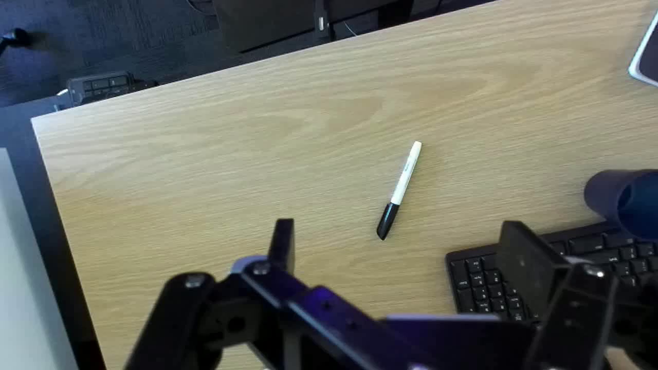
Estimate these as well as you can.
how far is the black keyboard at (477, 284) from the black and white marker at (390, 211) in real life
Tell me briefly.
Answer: That's roughly 15.1cm.
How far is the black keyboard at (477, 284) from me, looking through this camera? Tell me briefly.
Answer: About 50.1cm from the camera.
